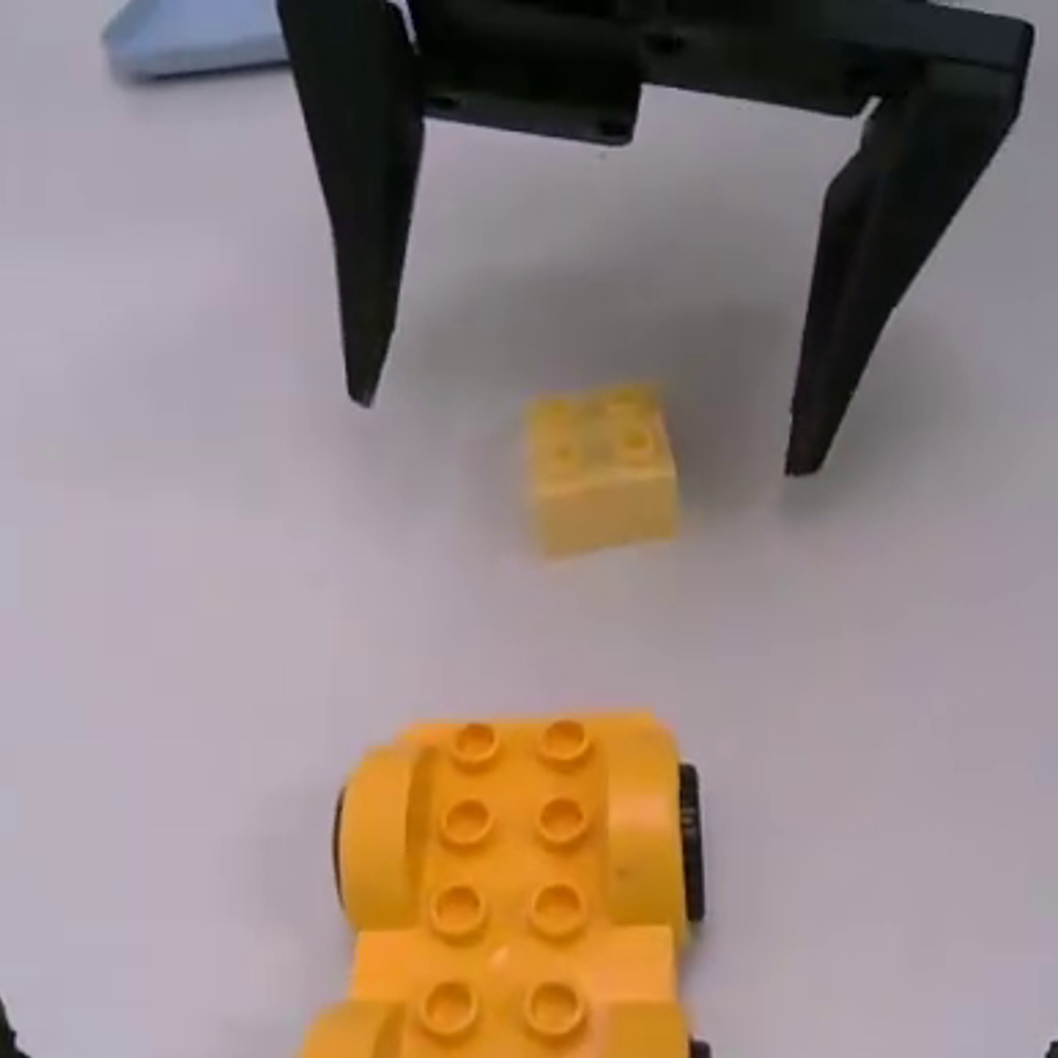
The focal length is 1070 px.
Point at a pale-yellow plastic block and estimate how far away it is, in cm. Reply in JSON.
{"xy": [601, 478], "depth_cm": 23.3}
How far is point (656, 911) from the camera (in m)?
0.165
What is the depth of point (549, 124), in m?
0.247
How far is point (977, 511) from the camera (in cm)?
23.8
